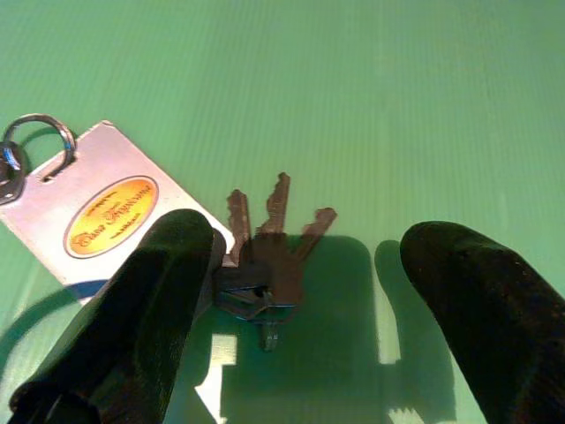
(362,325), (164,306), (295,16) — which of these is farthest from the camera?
(295,16)

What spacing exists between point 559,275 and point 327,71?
4.88 inches

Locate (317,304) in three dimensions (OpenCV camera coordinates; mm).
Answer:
(13, 33, 122)

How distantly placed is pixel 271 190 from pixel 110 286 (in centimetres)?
7.8

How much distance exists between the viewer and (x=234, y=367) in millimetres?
113

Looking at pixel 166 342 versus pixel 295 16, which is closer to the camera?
pixel 166 342

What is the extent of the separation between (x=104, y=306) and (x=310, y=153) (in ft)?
0.329

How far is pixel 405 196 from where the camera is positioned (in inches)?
5.56

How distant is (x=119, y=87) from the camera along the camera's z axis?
5.87 inches

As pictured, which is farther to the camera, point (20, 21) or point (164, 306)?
point (20, 21)

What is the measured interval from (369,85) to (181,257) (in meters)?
0.123

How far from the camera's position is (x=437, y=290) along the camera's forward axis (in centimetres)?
8.8

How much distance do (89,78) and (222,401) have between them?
0.135 meters

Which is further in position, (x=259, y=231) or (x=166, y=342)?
(x=259, y=231)

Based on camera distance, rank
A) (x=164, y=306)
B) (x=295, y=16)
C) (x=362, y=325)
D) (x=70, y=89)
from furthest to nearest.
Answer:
(x=295, y=16) → (x=70, y=89) → (x=362, y=325) → (x=164, y=306)

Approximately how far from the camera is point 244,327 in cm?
11.8

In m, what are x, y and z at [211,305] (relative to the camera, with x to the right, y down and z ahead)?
(-0.023, 0.032, 0.119)

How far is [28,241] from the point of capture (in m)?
0.120

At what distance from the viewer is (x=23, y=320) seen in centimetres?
11.3

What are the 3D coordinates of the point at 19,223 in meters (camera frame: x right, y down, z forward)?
(-0.089, 0.005, 0.122)

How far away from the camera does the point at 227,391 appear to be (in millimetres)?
110

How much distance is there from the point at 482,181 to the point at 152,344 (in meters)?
0.140

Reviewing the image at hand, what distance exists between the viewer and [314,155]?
0.144 meters
